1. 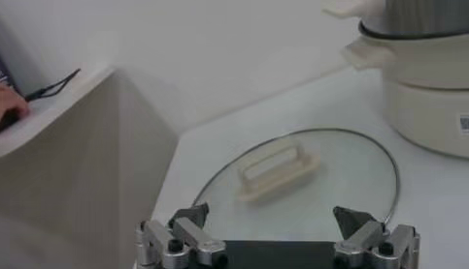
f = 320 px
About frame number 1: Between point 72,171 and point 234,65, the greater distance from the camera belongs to point 72,171.
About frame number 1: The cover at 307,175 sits 428 mm from the camera.
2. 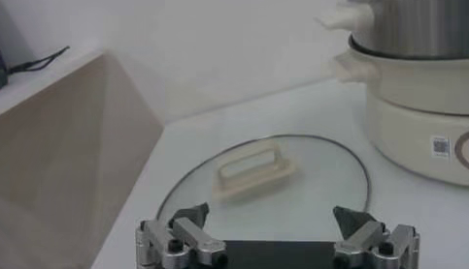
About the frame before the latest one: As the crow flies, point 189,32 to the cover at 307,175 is 406 mm.
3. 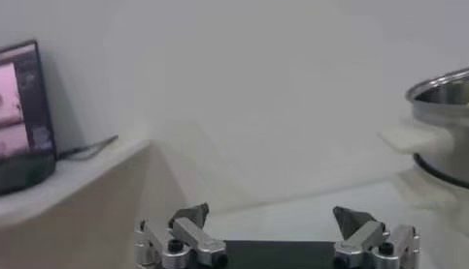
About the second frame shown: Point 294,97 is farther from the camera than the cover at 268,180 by 259 mm.
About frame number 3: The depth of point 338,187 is 651 mm.
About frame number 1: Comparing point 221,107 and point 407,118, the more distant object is point 221,107.
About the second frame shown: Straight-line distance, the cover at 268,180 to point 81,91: 546 mm.
